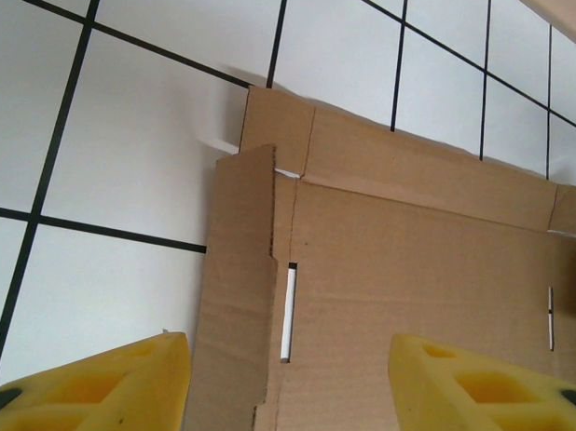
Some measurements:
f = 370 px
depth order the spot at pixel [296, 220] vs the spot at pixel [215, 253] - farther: spot at pixel [296, 220]
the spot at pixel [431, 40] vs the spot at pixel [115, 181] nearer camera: spot at pixel [115, 181]
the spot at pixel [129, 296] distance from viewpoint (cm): 18
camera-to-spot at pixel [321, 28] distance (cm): 25
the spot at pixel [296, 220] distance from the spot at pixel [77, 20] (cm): 15
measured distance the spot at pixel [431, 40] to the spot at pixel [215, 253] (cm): 25
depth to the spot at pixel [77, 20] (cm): 18
